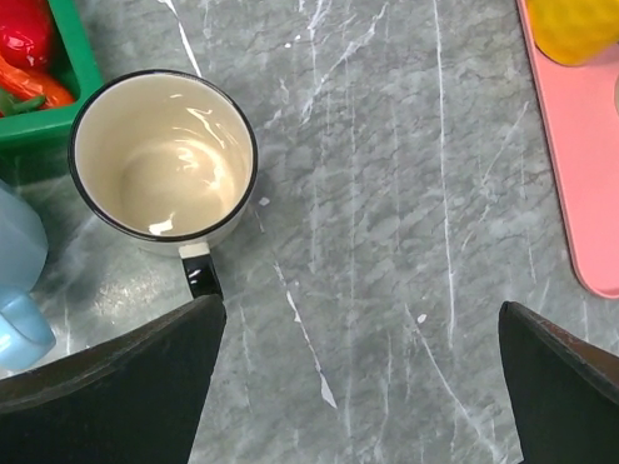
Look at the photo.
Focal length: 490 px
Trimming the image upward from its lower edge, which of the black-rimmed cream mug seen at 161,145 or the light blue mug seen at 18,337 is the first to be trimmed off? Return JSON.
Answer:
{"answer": "the light blue mug"}
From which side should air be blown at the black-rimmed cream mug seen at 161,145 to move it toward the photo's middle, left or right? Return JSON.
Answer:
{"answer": "left"}
